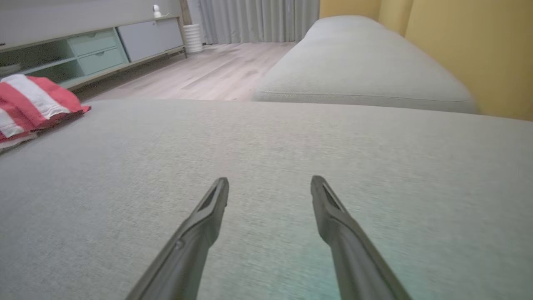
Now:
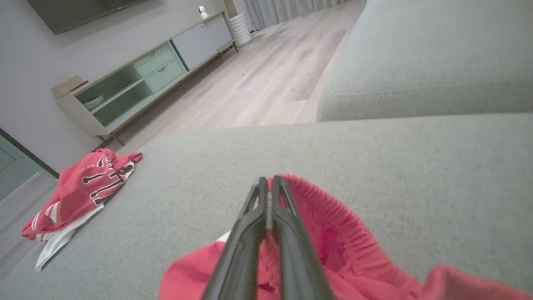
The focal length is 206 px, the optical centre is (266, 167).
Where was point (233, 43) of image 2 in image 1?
[183, 49]
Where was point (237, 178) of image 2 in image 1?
[174, 116]
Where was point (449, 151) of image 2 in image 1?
[306, 109]
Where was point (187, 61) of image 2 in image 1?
[130, 53]
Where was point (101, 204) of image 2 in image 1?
[34, 134]
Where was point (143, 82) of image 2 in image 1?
[75, 61]
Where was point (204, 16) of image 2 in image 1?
[157, 15]
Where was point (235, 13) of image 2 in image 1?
[190, 22]
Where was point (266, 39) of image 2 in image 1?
[217, 54]
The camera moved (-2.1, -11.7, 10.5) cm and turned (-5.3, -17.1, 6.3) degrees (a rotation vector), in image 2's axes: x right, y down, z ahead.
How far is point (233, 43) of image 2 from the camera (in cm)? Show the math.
Same point in image 1: (183, 49)
Lens distortion: small
With the camera's turn undone = (183, 49) rotated by (5.3, 17.1, -6.3) degrees = (233, 40)
Parallax in y = 40 - 43 = -3 px, too small to triangulate
Depth by eye ≈ 269.1 cm
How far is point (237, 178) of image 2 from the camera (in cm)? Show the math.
Same point in image 1: (174, 116)
Lens distortion: small
With the camera's turn undone = (174, 116) rotated by (5.3, 17.1, -6.3) degrees = (234, 107)
Parallax in y = 107 - 178 = -71 px
Pixels from centre = 107 - 167 = -60 px
Depth = (focal length · move down - pixels from centre · move ahead) / parallax = (206 · (-11.7) - (-60) · 10.5) / (-71) = (-2410.2 - (-630)) / (-71) = -1780.2 / (-71) = 25.1 cm
